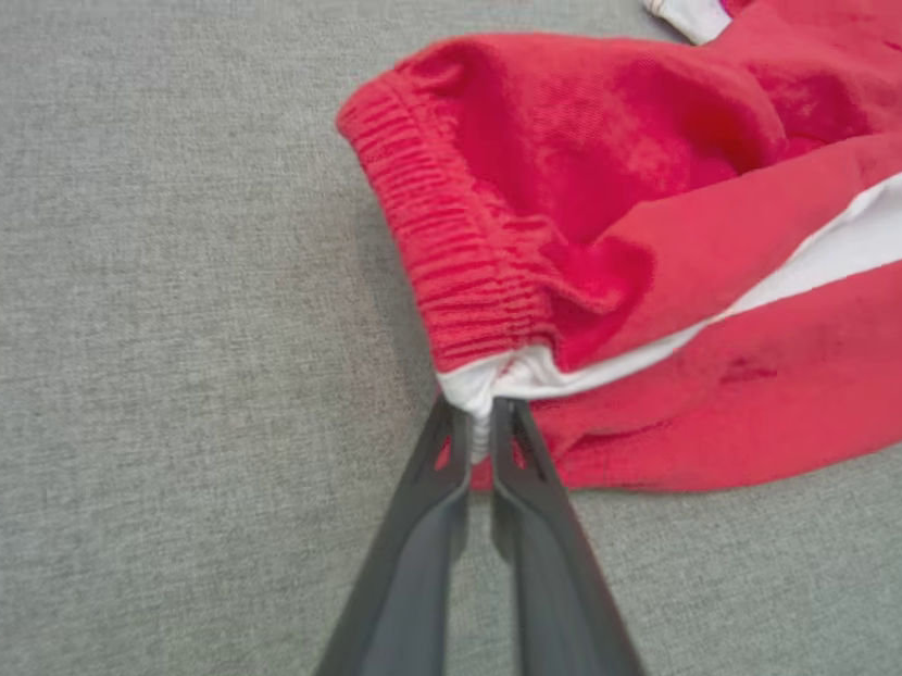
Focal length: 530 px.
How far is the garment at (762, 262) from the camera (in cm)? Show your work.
Physical span ≈ 13.7 cm
Opposite edges: (677, 44), (839, 458)
Span in pixels = √((839 − 677)² + (458 − 44)²) = 445 px
Depth = focal length × physical span / span in pixels = 530 × 13.7 / 445 = 16.3 cm
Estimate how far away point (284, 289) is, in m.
0.147
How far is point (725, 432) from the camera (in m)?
0.159
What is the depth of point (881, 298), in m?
0.174
